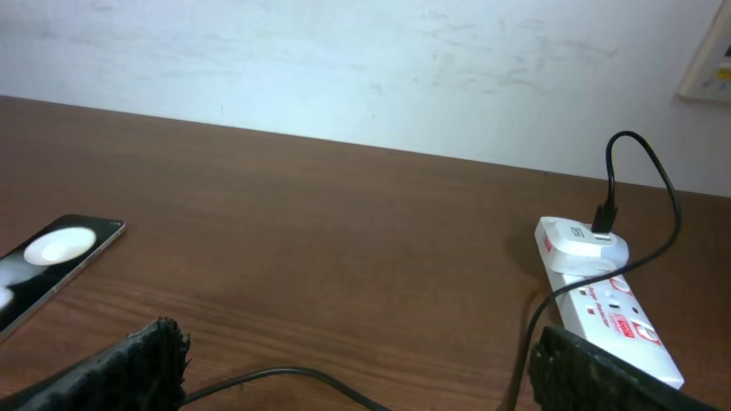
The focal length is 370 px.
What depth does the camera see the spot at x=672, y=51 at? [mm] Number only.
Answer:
509
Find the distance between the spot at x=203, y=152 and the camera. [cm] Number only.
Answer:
56.2
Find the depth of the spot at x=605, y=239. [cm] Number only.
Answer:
33.5
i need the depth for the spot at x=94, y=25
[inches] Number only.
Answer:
23.9
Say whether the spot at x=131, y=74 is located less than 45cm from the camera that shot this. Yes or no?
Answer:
no
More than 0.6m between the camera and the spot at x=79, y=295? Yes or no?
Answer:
no
